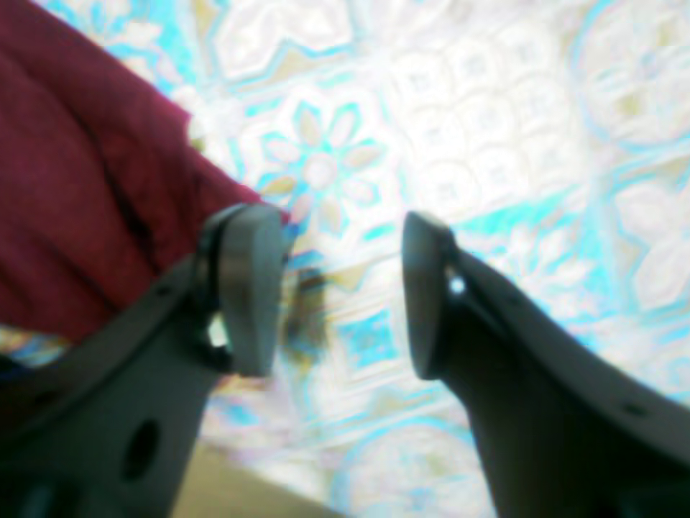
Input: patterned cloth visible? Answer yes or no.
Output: yes
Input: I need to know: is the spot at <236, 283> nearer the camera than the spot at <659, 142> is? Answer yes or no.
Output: yes
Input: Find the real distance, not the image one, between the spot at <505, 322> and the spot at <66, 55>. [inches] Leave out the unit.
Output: 8.5
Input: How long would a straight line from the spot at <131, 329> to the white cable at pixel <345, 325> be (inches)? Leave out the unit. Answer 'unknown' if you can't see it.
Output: unknown
